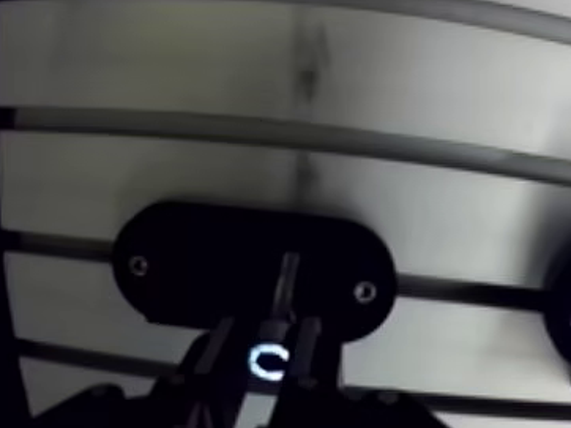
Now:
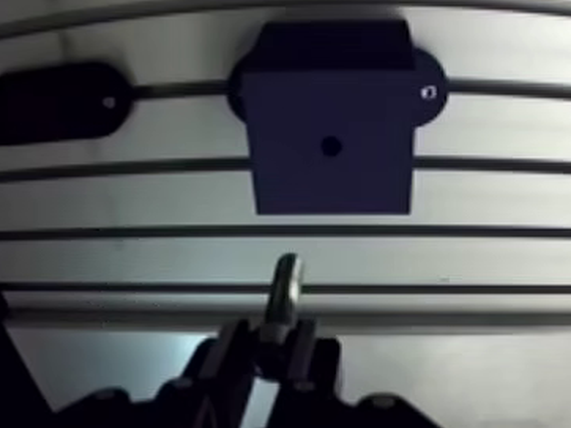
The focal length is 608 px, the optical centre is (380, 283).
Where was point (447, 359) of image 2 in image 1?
out of view
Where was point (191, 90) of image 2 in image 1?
[486, 296]
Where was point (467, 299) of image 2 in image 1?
out of view
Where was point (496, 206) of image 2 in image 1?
out of view
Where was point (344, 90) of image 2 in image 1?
out of view
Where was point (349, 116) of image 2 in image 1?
out of view
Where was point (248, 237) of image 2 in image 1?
out of view
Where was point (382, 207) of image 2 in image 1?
out of view
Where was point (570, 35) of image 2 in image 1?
out of view
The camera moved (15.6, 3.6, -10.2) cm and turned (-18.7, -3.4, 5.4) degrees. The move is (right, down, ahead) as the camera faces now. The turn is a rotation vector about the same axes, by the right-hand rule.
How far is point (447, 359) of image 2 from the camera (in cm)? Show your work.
Match in image 1: out of view, so can't triangulate
Estimated depth ≈ 44.9 cm
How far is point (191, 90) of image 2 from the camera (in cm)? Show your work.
Match in image 1: (486, 296)
Lens distortion: too large to triangulate
Estimated depth ≈ 32.0 cm
